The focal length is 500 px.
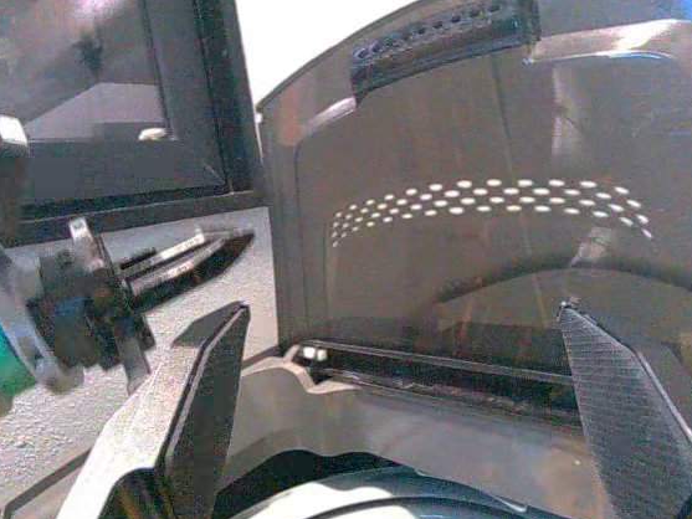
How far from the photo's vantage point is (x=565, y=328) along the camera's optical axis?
0.11 m

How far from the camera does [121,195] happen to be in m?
0.58

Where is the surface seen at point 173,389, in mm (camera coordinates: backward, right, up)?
(-79, -27, -20)

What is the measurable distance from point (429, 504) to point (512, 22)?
39.8 cm

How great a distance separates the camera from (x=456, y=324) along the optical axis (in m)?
0.41

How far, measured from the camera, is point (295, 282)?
0.51m

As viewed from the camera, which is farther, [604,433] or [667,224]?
[667,224]

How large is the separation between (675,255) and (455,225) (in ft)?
0.49

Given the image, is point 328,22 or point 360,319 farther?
point 328,22

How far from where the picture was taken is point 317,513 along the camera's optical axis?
46.1 centimetres

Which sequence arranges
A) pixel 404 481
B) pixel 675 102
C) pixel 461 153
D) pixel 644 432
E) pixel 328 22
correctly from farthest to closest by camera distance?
1. pixel 328 22
2. pixel 404 481
3. pixel 461 153
4. pixel 675 102
5. pixel 644 432

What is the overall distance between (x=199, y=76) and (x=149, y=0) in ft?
0.35

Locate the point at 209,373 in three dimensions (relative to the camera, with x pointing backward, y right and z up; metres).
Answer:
(-0.085, -0.023, -0.019)

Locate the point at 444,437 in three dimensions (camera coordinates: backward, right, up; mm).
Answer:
(-393, 78, -141)

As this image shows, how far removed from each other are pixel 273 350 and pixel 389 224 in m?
0.19

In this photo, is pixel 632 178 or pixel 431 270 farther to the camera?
pixel 431 270

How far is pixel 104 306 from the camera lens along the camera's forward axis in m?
0.26

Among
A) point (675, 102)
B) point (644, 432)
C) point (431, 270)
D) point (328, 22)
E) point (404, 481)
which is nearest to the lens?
point (644, 432)

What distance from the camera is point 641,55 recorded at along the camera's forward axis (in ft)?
0.89

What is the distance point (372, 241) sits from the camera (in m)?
0.44

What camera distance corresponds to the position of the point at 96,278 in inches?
10.11

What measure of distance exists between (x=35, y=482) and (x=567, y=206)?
0.41m

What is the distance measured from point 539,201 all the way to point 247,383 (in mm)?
308
